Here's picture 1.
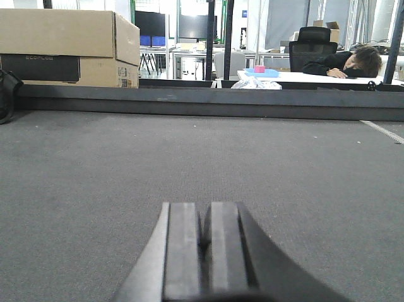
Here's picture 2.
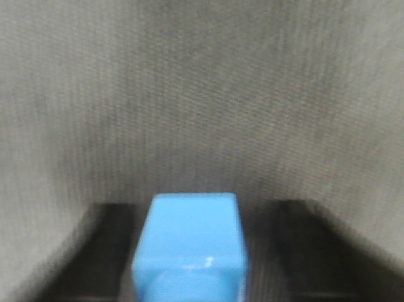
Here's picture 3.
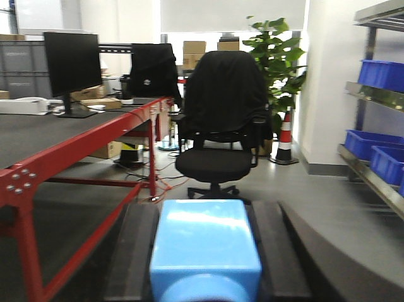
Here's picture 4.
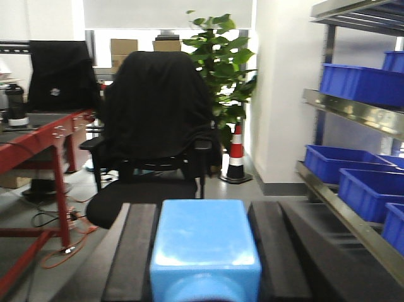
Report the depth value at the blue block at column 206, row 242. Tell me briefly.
3.4 in.
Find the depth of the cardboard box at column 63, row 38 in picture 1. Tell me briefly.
Approximately 35.3 in.
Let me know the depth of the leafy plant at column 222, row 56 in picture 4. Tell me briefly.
I'd say 108.4 in.
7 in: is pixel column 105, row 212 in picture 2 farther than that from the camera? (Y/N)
N
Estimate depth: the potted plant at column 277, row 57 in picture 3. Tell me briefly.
About 125.4 in.
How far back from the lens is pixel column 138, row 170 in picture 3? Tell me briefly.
About 118.1 in from the camera.
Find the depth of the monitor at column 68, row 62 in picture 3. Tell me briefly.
I'd say 66.8 in.
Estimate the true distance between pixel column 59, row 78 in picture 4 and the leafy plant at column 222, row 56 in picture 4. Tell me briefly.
Roughly 54.5 in in a straight line.
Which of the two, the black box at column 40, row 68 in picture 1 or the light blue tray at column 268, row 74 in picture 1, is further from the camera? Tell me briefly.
The light blue tray, it's more distant.
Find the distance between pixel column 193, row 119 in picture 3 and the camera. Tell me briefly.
It's about 88.9 in away.
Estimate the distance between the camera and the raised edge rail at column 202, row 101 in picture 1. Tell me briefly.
35.6 in, roughly.
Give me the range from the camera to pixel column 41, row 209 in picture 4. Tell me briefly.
It's about 90.6 in away.
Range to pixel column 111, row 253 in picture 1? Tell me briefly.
13.5 in from the camera.
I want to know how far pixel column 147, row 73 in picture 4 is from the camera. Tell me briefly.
Pixel column 147, row 73 in picture 4 sits about 67.3 in away.
